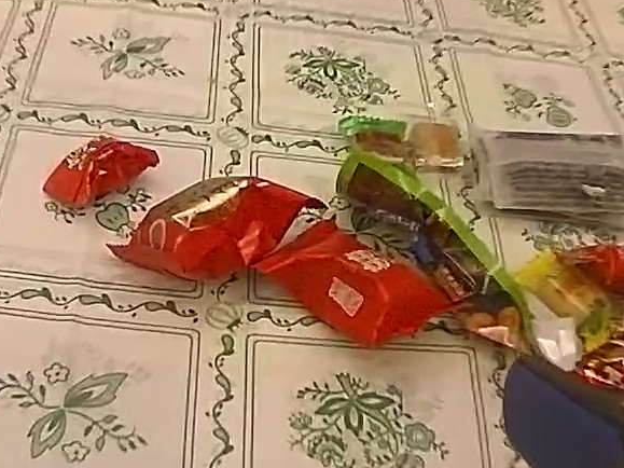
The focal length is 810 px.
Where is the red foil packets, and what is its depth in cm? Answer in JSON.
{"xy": [221, 224], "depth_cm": 28.0}
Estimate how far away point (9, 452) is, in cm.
24.1
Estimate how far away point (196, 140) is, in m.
0.344
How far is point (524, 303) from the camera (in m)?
0.273
